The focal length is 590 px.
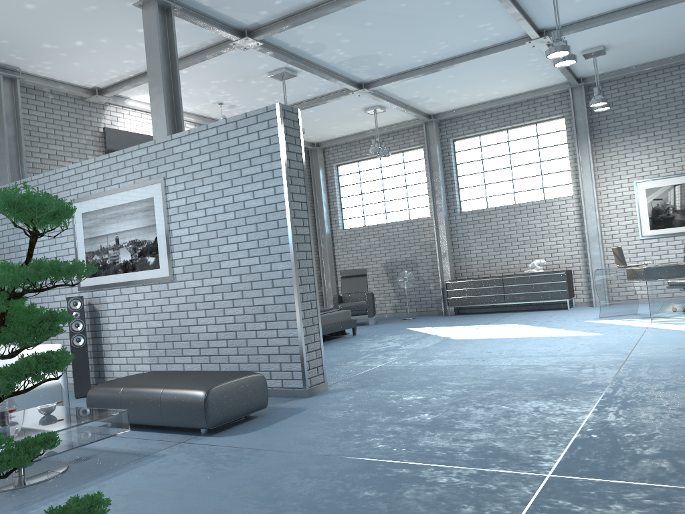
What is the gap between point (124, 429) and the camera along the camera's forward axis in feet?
12.0

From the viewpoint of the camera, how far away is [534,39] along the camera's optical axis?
26.1ft

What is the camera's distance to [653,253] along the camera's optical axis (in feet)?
33.0

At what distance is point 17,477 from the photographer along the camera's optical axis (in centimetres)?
344

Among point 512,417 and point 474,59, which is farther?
point 474,59

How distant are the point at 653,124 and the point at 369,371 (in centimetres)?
727

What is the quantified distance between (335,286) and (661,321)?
7210 millimetres

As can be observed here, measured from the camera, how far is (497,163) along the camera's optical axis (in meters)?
11.6

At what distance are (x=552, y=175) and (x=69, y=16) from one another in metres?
8.41

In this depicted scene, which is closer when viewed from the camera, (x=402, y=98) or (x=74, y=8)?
(x=74, y=8)

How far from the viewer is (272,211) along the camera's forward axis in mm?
5102

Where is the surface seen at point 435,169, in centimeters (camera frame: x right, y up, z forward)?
(187, 175, 1186)

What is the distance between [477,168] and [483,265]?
6.38ft

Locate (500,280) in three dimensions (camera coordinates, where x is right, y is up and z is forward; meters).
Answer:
(2.90, -0.44, 10.93)

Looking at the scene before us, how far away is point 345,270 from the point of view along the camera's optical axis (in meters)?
12.0

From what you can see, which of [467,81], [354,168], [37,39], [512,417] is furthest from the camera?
[354,168]

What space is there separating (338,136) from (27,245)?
731cm

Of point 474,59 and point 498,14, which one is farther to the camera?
point 474,59

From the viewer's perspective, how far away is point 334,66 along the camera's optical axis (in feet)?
28.1

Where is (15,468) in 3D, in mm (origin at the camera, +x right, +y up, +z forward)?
(-798, -517, 1449)

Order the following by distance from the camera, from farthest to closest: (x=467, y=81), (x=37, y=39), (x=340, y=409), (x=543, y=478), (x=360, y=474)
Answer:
(x=467, y=81) → (x=37, y=39) → (x=340, y=409) → (x=360, y=474) → (x=543, y=478)

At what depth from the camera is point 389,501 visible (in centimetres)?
256

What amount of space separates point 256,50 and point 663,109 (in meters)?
6.87
